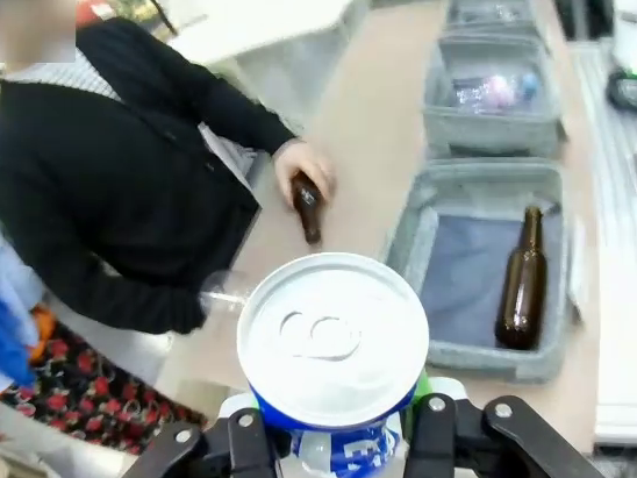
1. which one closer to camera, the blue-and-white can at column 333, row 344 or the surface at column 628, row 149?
The blue-and-white can at column 333, row 344 sits closer.
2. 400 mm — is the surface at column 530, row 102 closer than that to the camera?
No.
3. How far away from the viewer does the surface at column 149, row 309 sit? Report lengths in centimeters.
That's 66 cm.
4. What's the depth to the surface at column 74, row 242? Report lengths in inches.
23 in.
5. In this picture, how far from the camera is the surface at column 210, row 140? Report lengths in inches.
91 in, roughly.
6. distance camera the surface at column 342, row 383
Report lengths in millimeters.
The camera is 92 mm from the surface at column 342, row 383.
